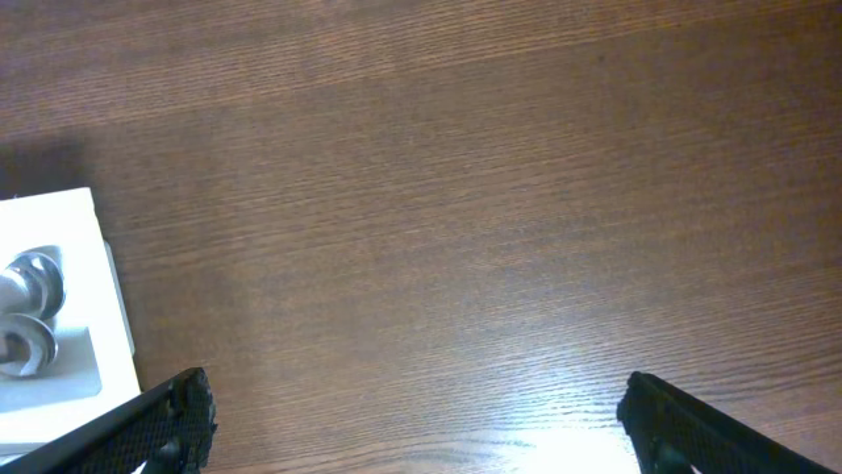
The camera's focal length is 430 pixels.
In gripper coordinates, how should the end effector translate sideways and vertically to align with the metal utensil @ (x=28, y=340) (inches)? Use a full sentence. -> Aligning the claw with the metal utensil @ (x=28, y=340) in the tool frame takes 9.0 in left and 3.5 in down.
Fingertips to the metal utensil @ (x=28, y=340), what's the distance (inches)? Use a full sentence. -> Distance from the claw tips to the metal utensil @ (x=28, y=340) is estimated at 10.9 in.
